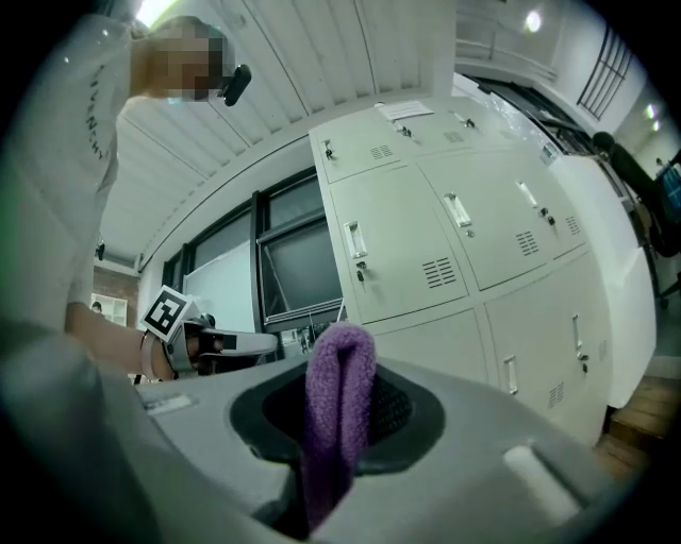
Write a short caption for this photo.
A wrist-camera view of a gripper near a row of pale metal lockers, with a person standing to the left.
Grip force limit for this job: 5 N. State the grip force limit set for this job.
5 N
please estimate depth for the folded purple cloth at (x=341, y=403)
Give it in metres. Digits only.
0.067
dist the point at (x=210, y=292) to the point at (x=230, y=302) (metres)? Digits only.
0.474
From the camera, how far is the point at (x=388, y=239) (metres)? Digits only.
0.401
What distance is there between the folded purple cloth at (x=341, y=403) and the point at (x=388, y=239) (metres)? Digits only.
0.386
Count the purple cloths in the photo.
one
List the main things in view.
purple cloth, lockers with keys, person, black-and-white marker, windows, ceiling lights
